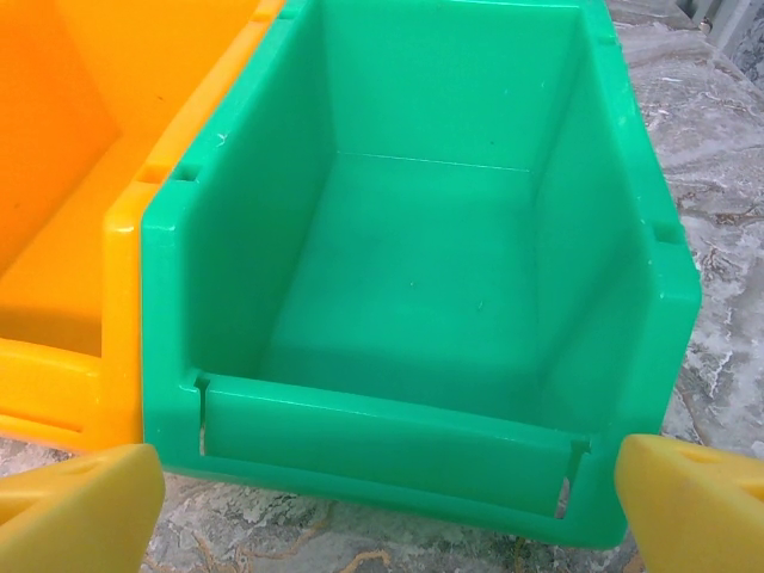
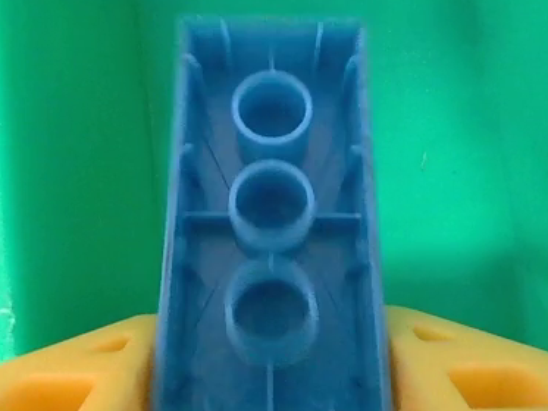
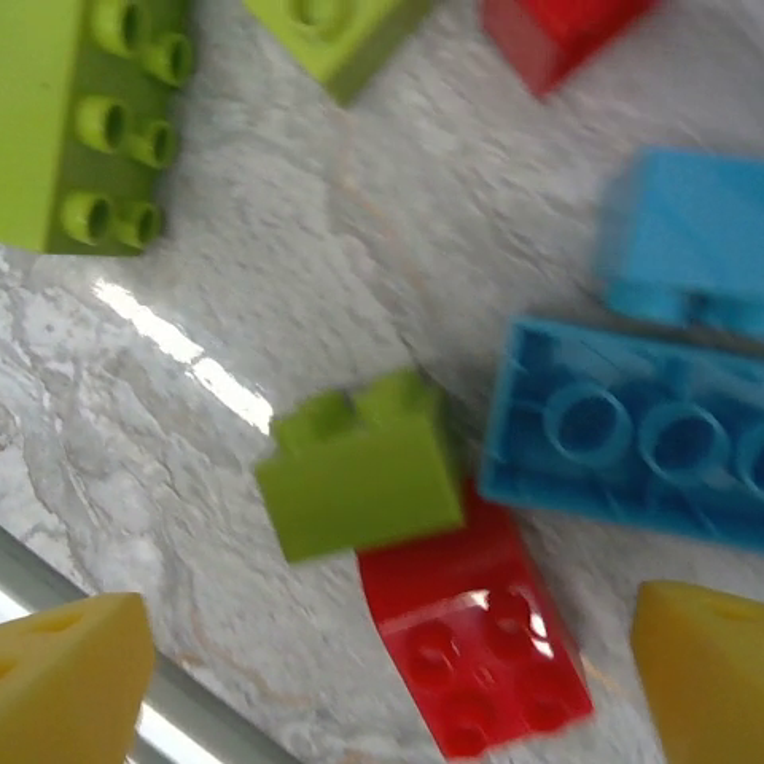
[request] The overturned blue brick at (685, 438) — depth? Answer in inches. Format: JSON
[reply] {"estimate_in": 4.2}
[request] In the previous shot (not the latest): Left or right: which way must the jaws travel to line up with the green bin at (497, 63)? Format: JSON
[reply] {"estimate": "right"}
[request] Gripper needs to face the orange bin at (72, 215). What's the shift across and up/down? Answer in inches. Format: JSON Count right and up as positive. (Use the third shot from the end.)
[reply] {"right_in": -5.7, "up_in": 0.4}
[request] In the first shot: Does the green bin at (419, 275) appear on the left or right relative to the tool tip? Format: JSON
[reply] {"estimate": "right"}
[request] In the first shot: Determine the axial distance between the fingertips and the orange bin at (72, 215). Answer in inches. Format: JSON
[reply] {"estimate_in": 5.5}
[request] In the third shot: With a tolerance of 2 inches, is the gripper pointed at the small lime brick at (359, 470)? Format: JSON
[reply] {"estimate": true}
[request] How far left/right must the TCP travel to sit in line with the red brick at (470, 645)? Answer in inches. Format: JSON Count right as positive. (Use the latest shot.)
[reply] {"right_in": 0.6}
